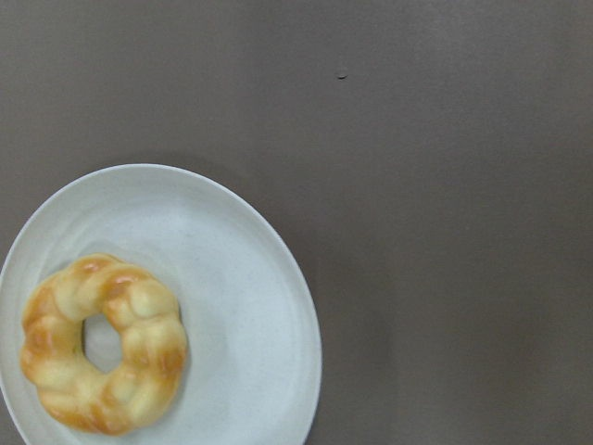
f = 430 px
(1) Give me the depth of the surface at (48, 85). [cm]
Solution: 27.4 centimeters.
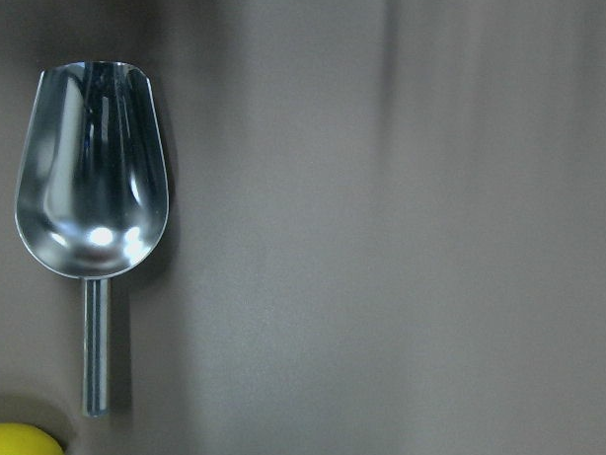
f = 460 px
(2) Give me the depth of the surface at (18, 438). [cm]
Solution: 33.3 centimeters.
